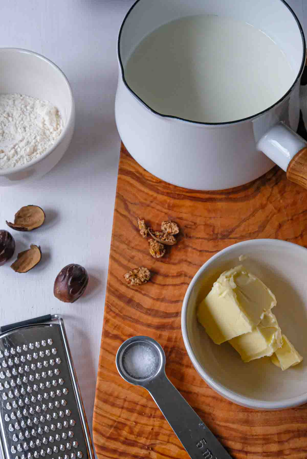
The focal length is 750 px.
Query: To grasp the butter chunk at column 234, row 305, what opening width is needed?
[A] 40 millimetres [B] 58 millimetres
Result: [A]
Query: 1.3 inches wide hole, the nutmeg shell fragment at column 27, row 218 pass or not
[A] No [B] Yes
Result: [B]
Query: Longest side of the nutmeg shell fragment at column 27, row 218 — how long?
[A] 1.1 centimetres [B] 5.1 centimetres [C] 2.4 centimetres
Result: [C]
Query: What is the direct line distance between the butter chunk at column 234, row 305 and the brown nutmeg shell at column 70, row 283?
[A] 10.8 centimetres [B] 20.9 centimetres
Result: [A]
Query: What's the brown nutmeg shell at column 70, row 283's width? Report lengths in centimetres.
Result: 1.9 centimetres
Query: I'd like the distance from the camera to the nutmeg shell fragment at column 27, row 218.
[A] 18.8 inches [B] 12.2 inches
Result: [A]
